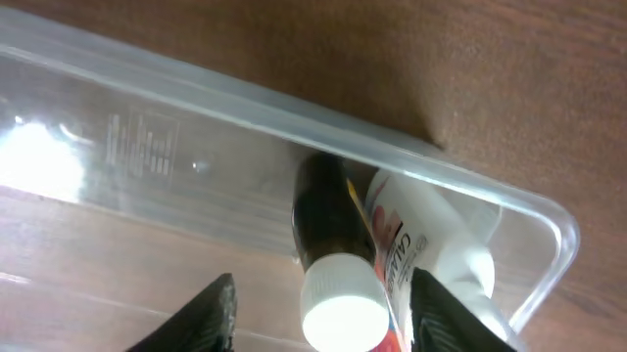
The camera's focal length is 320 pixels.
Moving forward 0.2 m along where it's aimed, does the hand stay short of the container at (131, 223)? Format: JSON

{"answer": false}

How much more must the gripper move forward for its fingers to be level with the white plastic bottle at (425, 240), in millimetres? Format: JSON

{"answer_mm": 35}

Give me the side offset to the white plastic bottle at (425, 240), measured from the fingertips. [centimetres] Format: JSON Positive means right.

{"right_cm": 4.7}

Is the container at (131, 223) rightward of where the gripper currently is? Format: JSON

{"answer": false}

